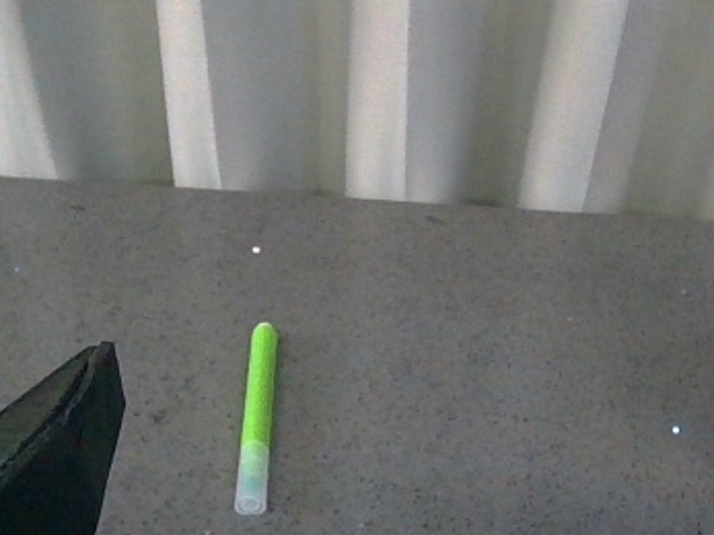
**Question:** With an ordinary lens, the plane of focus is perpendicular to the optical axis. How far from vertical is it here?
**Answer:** 35 degrees

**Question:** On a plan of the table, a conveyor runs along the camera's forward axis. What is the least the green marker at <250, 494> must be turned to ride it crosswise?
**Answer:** 88 degrees

